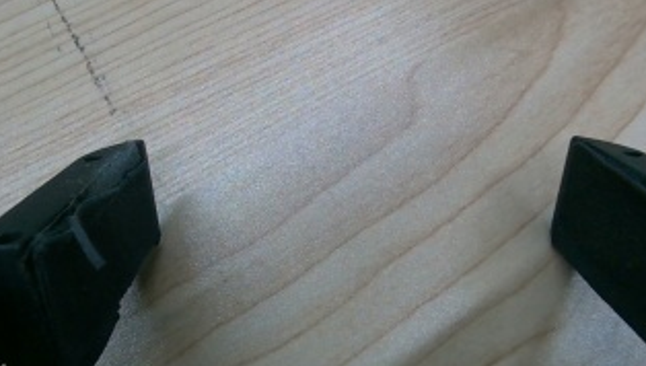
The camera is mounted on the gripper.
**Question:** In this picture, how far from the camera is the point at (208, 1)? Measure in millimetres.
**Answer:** 122

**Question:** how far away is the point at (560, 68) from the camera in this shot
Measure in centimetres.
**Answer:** 11.6

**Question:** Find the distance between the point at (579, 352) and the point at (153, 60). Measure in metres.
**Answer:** 0.120

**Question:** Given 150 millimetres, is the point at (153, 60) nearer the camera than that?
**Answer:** yes

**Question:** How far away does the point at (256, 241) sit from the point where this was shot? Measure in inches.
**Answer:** 3.9

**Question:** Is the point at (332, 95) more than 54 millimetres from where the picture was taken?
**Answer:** yes

